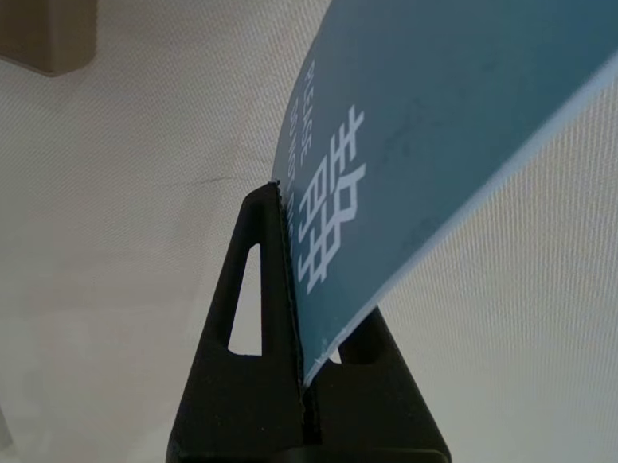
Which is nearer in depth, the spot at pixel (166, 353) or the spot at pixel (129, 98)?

the spot at pixel (129, 98)

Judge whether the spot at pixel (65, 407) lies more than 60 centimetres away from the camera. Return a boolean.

false

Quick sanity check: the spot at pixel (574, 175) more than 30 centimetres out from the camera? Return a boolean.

false

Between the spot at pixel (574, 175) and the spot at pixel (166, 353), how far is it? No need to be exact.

23 centimetres

